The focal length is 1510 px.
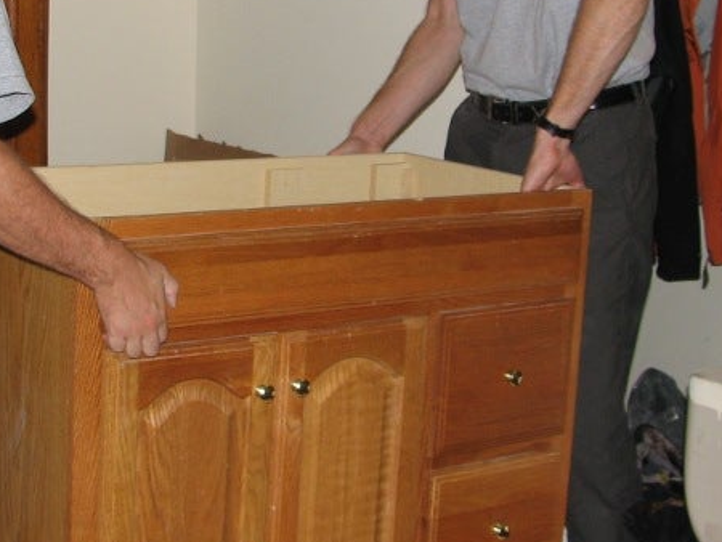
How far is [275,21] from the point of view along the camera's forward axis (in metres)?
3.33

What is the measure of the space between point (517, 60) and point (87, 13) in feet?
4.26

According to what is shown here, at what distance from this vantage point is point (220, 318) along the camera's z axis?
1921mm

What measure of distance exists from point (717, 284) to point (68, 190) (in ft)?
7.14

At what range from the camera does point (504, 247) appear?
222 cm

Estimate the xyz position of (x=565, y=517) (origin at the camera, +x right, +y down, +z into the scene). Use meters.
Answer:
(0.33, 0.40, 2.50)

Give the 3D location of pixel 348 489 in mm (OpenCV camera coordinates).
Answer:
(-18, 304, 2123)

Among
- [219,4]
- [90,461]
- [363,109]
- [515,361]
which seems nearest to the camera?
[90,461]

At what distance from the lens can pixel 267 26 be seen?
336 cm

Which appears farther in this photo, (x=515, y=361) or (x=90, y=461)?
(x=515, y=361)

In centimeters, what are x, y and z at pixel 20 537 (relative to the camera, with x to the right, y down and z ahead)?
(-44, 35, 195)

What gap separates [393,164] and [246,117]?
36.2 inches

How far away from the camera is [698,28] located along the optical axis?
144 inches

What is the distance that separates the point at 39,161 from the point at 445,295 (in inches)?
43.0

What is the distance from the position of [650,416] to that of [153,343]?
2.21 meters

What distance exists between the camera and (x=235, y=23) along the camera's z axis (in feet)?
11.3

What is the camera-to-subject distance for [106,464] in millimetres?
1840

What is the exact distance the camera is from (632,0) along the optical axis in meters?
2.31

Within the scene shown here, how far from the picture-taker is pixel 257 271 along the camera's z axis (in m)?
1.94

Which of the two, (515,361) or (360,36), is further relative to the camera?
(360,36)

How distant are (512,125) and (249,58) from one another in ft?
3.44

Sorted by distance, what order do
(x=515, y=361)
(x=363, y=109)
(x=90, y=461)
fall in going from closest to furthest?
(x=90, y=461)
(x=515, y=361)
(x=363, y=109)

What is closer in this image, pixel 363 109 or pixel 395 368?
pixel 395 368
